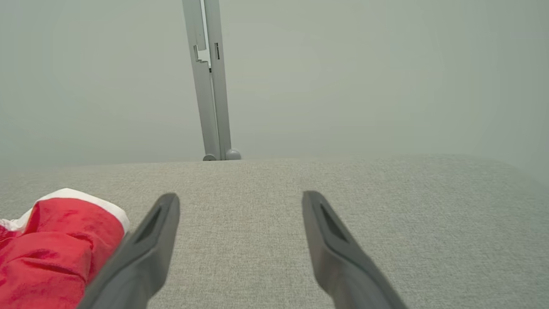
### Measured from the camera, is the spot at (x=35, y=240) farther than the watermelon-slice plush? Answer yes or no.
no watermelon-slice plush in view

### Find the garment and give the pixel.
(x=16, y=281)

